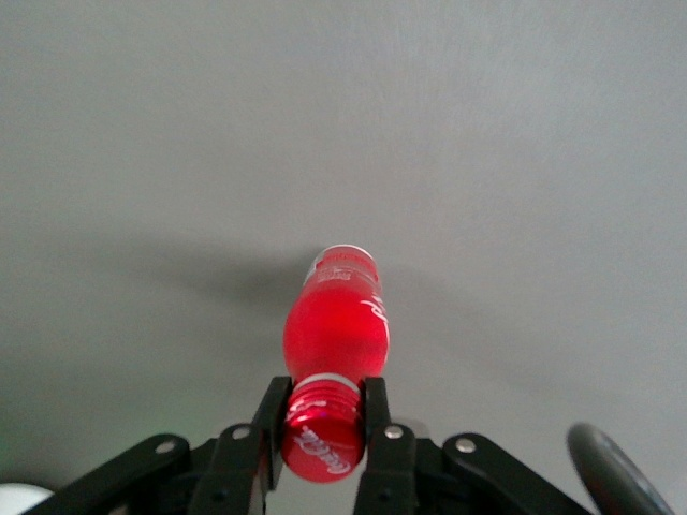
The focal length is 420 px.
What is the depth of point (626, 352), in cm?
38.9
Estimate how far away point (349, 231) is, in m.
0.355
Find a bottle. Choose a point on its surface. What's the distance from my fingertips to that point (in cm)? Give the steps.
Where the fingertips would meet: at (322, 400), depth: about 15.5 cm
Bottle: at (337, 327), depth: about 17.1 cm
Forward = object depth - fingertip depth = 17.1 - 15.5 = 1.6 cm
Right of the fingertips: about 0.5 cm
Down from the fingertips: about -2.5 cm
Total distance = sqrt(forward^2 + right^2 + down^2) = sqrt(1.6^2 + 0.5^2 + (-2.5)^2) = 3.0 cm
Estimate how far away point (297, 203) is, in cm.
34.9
